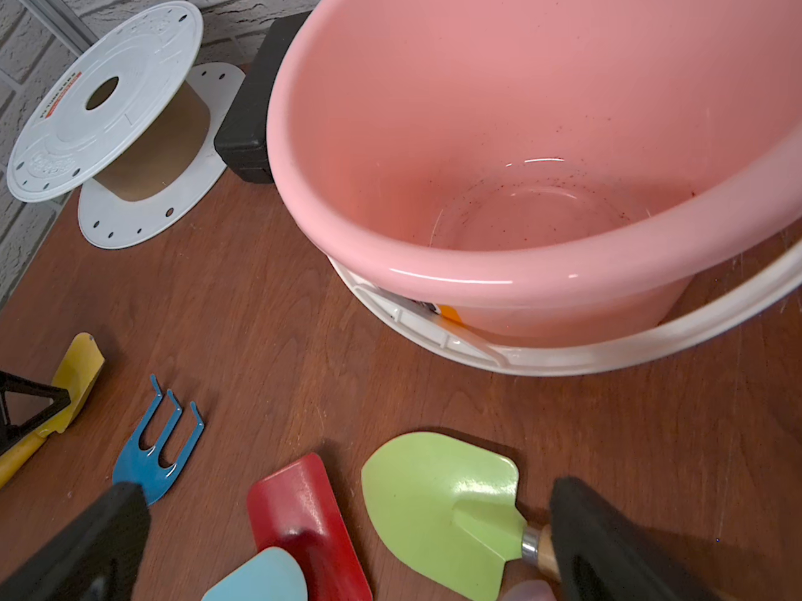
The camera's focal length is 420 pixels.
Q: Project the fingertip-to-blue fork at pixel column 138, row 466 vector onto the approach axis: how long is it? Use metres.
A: 0.197 metres
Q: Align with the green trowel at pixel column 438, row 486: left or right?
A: Right
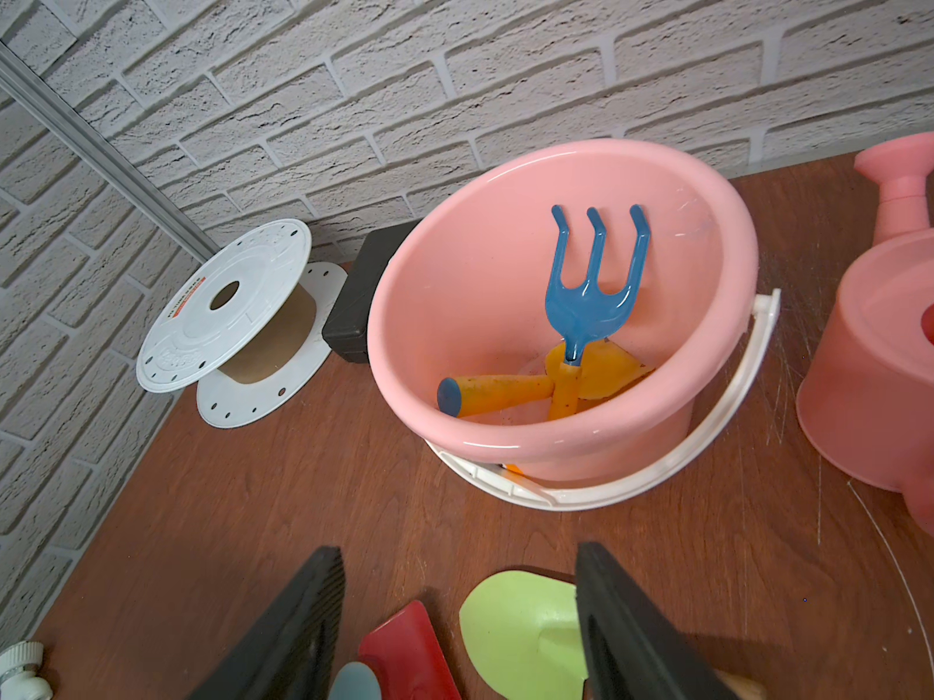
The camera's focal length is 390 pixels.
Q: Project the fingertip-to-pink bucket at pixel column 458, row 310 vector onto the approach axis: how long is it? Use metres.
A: 0.232 metres
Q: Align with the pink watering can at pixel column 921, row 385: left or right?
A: Right
